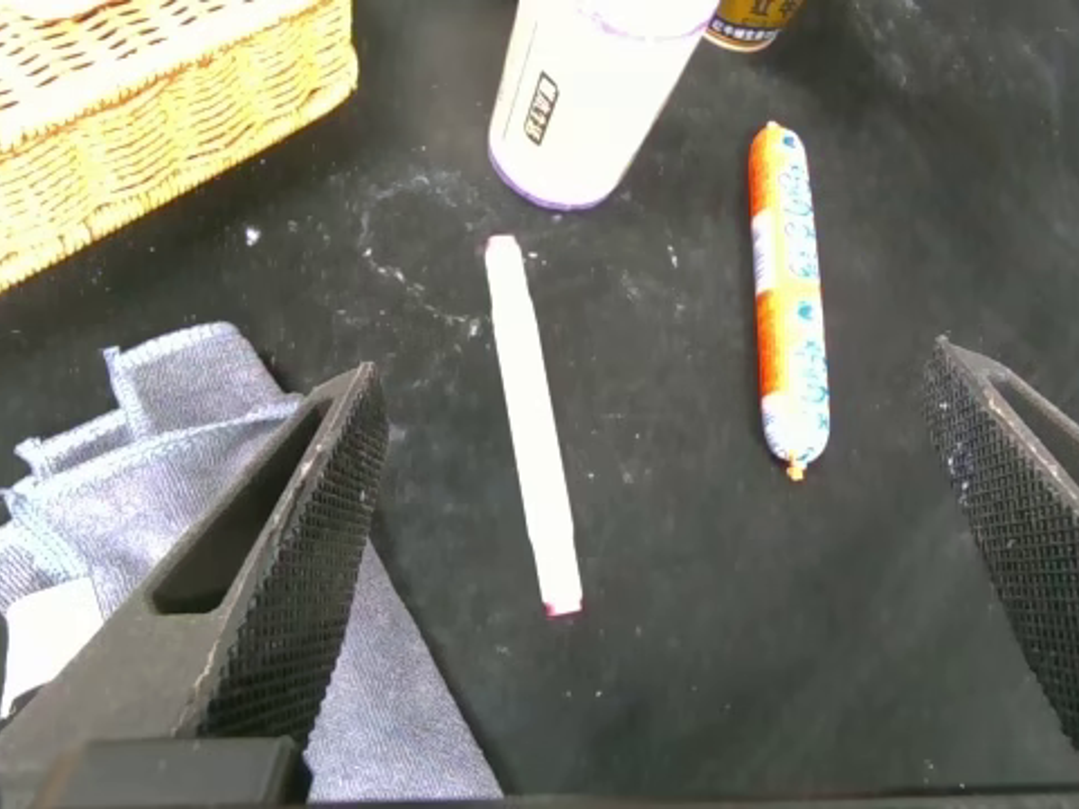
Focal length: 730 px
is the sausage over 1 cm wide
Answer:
Yes
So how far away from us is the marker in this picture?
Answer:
28.1 cm
